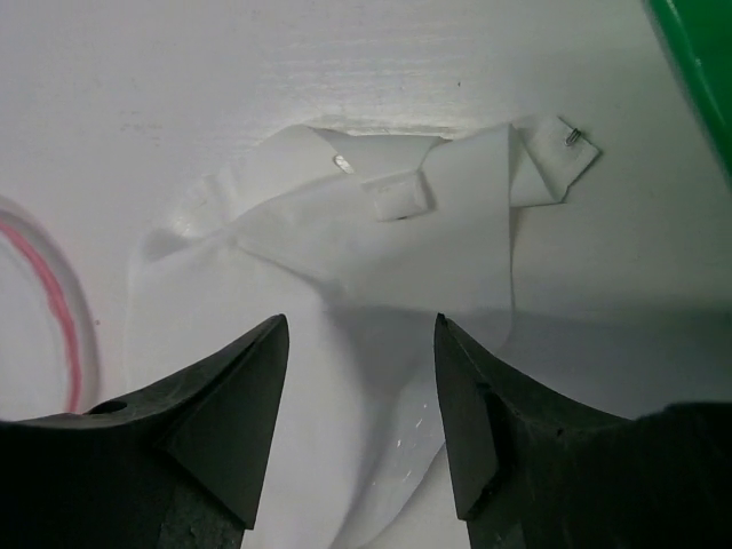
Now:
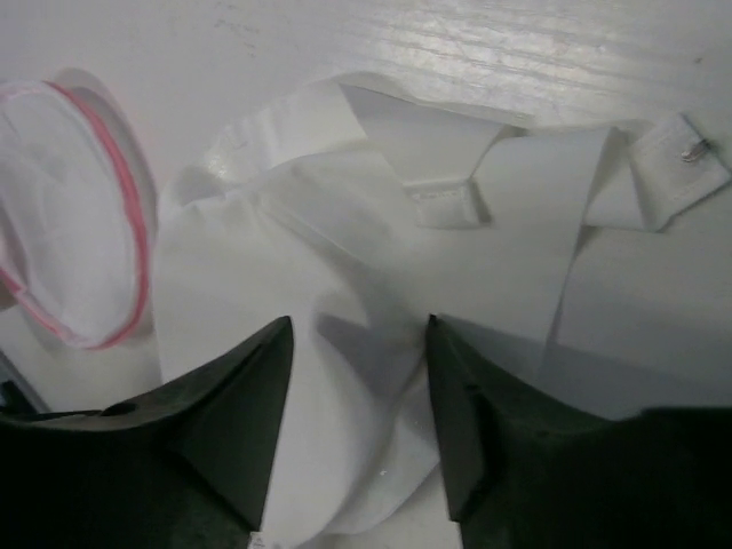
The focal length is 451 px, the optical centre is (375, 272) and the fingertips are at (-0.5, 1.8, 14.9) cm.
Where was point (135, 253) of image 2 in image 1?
[65, 347]
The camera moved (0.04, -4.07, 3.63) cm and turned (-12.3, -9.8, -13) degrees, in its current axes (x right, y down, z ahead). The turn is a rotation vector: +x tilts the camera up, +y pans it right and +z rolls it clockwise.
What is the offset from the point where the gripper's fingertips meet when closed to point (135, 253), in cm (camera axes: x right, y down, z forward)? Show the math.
In image 1: (65, 347)
Lens distortion: small
Without the rotation = (65, 347) rotated by (12.3, 9.8, 13) degrees = (169, 191)
Shift in y = 191 - 253 = -62 px
Pixels from centre = 191 - 272 = -81 px
Depth = (focal length * move down - pixels from centre * move ahead) / shift = (451 * (-4.07) - (-81) * 3.63) / (-62) = (-1835.57 - (-294.03)) / (-62) = -1541.54 / (-62) = 24.9 cm
Right of the camera = (x - centre x) * depth / focal length = (135 - 375) * 24.9 / 451 = -13.3 cm
Down from the camera = (y - centre y) * depth / focal length = (253 - 272) * 24.9 / 451 = -1.0 cm
From the fingertips = (right, down, depth) - fingertips = (-13.3, -1.0, 24.9) - (-0.5, 1.8, 14.9) = (-12.8, -2.8, 10.0) cm
Would closing now pinch that exact spot? no
